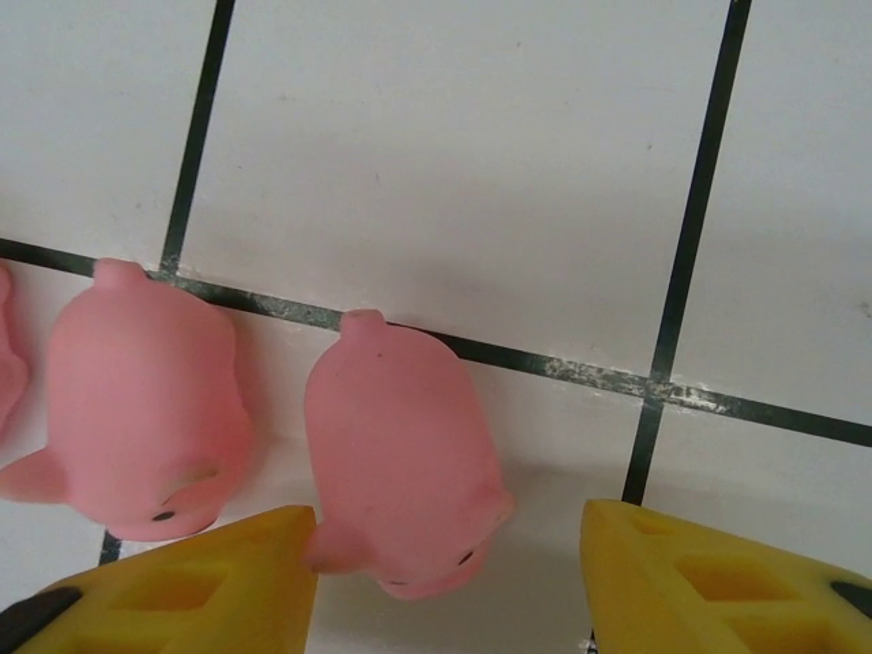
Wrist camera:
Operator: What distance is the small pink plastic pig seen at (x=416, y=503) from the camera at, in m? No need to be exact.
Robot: 0.08 m
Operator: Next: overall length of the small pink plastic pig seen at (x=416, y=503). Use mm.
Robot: 44 mm
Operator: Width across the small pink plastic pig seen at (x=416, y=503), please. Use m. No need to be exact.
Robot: 0.03 m
